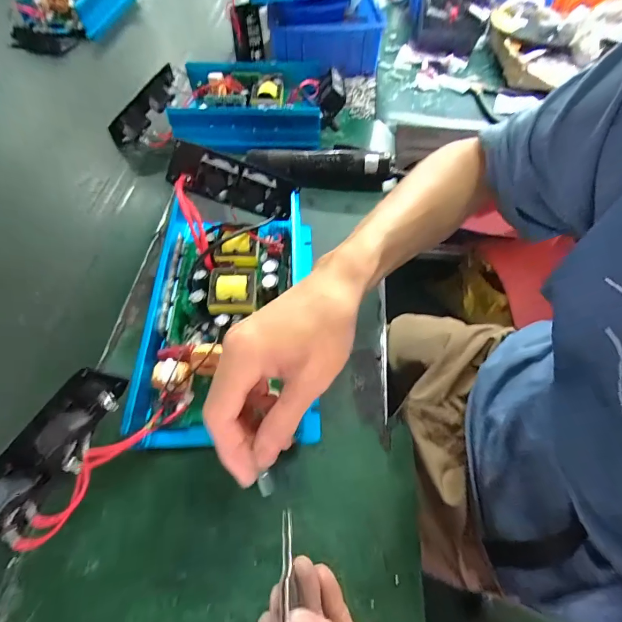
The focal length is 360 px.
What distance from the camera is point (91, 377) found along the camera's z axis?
28.2 centimetres

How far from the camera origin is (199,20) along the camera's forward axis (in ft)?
2.893

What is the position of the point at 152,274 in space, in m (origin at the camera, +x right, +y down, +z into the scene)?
(-0.185, -0.042, 0.416)

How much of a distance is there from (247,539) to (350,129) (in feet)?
1.841

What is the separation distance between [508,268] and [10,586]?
2.851 feet

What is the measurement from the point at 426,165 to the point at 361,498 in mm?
303

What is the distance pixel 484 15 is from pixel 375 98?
0.277 m

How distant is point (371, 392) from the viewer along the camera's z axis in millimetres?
346

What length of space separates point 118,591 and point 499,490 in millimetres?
357

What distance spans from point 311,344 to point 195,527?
188 millimetres

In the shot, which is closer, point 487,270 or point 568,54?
point 568,54

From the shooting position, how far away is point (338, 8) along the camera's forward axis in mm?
570

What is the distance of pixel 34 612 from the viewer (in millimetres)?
249

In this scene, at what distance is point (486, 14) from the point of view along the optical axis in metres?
0.652

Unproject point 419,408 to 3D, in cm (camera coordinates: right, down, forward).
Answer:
(14.0, 12.6, 45.9)

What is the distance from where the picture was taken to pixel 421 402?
460mm

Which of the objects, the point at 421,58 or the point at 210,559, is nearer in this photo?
the point at 210,559

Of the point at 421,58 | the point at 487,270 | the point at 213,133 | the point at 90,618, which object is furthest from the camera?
the point at 487,270

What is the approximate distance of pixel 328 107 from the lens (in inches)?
20.12

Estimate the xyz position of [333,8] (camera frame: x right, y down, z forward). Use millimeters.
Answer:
(36, -484, 570)

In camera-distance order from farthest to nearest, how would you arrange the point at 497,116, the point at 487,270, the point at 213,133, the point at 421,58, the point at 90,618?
1. the point at 487,270
2. the point at 421,58
3. the point at 497,116
4. the point at 213,133
5. the point at 90,618

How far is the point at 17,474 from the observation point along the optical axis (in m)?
0.261

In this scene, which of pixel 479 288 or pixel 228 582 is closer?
pixel 228 582
